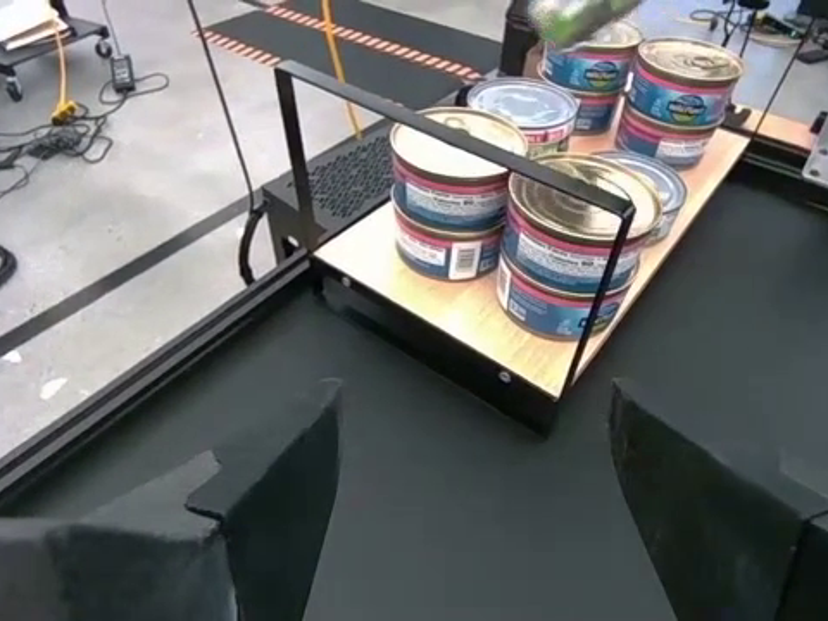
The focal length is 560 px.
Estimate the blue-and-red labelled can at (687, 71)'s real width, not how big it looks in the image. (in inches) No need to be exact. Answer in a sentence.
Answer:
For the blue-and-red labelled can at (687, 71), the width is 3 inches.
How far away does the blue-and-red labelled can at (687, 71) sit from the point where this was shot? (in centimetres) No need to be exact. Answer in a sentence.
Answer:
The blue-and-red labelled can at (687, 71) lies at roughly 45 centimetres from the camera.
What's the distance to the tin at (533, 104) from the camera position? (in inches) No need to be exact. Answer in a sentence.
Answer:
The tin at (533, 104) appears at a camera distance of 17 inches.
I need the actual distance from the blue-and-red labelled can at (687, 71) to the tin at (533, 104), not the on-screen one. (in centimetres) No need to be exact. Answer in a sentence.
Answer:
The actual distance between the blue-and-red labelled can at (687, 71) and the tin at (533, 104) is close to 13 centimetres.
